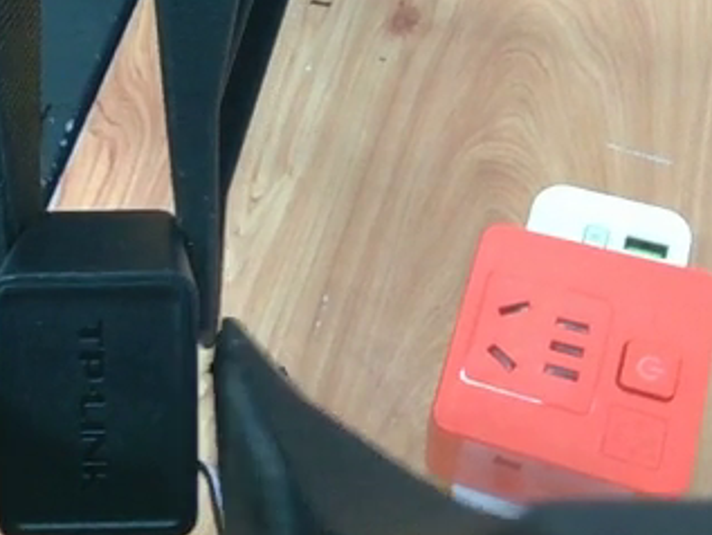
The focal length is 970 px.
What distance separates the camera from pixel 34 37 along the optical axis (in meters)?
0.163

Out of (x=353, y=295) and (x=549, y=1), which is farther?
(x=549, y=1)

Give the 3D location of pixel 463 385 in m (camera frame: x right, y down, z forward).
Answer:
(0.025, 0.029, 0.255)

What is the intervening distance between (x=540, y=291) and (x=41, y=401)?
17.1 centimetres

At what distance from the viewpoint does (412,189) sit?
378 mm

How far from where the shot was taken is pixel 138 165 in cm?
38.4

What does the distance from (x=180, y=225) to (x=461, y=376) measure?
12.4cm

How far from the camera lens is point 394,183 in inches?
14.94

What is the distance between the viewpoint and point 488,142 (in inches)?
15.17

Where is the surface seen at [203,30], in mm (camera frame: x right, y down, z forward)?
(-22, -34, 137)

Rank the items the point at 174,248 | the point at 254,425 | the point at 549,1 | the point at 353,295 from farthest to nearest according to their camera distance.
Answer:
the point at 549,1 → the point at 353,295 → the point at 174,248 → the point at 254,425

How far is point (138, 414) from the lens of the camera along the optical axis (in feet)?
0.382

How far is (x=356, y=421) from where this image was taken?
1.128 feet

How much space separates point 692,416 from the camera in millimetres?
250

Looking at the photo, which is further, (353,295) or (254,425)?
(353,295)

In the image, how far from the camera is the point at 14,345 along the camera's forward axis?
112mm

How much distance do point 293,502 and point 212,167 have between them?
0.076 metres

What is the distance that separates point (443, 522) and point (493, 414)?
0.179m

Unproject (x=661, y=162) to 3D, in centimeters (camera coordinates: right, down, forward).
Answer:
(10.7, -3.9, 38.1)

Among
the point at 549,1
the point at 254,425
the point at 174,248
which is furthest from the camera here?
the point at 549,1

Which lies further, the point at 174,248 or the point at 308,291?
the point at 308,291

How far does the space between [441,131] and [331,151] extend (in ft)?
0.140

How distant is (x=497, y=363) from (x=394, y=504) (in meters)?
0.178
